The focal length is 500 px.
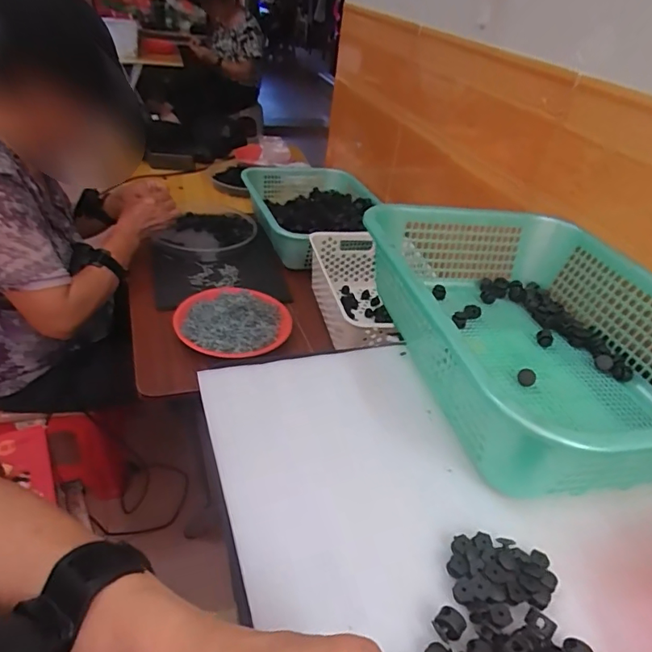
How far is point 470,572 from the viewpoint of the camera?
32.6 cm

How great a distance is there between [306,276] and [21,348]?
1.785 feet

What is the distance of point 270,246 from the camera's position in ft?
3.467

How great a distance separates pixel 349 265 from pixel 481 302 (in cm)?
44.5

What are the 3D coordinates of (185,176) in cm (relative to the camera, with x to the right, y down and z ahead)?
(-41.3, -44.0, 146.0)

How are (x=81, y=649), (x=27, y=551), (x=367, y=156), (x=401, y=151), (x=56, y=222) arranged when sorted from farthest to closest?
(x=367, y=156) → (x=401, y=151) → (x=56, y=222) → (x=27, y=551) → (x=81, y=649)

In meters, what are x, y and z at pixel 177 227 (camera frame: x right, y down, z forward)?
(-0.331, -0.220, 1.106)

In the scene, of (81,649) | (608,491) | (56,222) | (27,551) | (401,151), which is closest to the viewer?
(81,649)

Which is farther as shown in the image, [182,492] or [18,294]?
[182,492]

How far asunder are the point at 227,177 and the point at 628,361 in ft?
4.085

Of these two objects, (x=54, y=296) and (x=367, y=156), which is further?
(x=367, y=156)

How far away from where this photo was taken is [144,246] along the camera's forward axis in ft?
3.128

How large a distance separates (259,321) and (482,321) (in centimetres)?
40.6

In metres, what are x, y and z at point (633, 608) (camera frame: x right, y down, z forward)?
(0.201, 0.186, 0.326)

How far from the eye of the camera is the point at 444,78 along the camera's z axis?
1379 millimetres

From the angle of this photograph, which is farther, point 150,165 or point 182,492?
point 150,165

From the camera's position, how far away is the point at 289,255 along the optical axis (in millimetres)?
1049

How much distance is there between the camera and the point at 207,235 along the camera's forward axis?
43.61 inches

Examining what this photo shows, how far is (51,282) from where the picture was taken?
78.9 cm

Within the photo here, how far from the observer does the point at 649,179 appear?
1.962ft

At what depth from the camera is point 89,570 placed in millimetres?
255

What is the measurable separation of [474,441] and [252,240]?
2.538 feet

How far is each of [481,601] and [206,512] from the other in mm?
875
